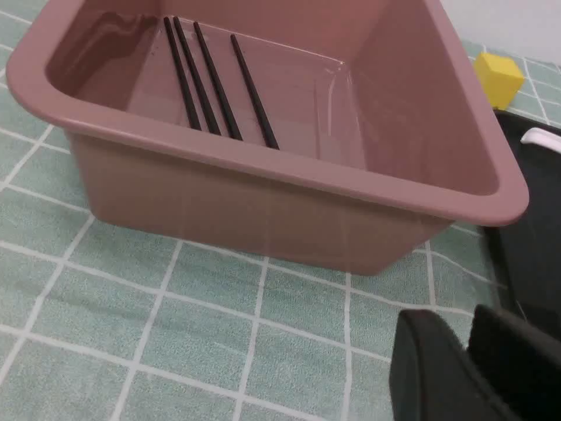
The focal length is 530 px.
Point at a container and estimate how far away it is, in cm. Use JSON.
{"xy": [247, 158], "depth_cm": 19.8}
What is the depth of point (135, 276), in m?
0.250
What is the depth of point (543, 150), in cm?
44.2
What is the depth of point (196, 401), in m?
0.216
